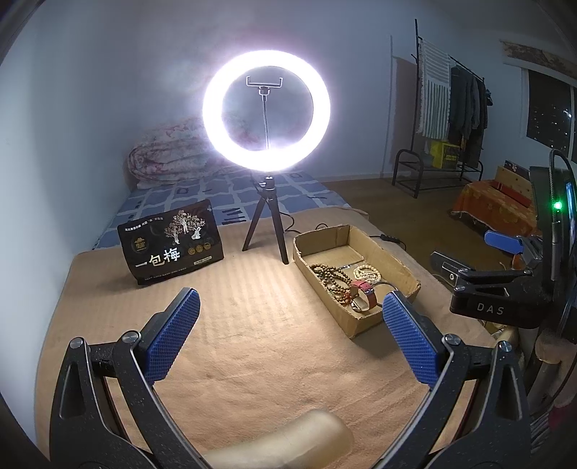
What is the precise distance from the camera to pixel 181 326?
3.43 inches

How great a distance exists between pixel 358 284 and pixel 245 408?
279 millimetres

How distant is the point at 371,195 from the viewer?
5.751ft

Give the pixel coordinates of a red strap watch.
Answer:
[364,293]

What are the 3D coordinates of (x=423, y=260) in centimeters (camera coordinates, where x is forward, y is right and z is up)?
(102.5, 71.6, -17.3)

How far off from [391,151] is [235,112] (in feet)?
5.255

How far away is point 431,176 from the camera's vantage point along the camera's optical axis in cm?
218.1

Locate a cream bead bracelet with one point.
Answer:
(367, 273)

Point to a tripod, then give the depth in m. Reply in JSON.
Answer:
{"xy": [277, 224], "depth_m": 0.520}

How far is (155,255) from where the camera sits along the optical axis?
0.429 m

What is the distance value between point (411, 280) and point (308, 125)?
0.383 meters

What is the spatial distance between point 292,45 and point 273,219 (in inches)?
62.50

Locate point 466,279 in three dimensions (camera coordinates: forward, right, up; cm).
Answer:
(12.5, 13.5, -3.9)

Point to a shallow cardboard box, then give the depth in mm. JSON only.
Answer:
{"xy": [404, 267], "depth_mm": 405}

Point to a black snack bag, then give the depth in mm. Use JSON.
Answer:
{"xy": [171, 245], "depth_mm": 453}

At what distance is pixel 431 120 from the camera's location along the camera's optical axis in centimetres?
153.8

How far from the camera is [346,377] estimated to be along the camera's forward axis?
0.278 m

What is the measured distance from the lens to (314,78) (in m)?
0.370

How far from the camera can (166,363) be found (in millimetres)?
69

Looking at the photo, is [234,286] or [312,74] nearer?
[312,74]

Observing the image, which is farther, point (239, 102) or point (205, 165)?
point (239, 102)

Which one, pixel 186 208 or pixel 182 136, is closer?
pixel 186 208
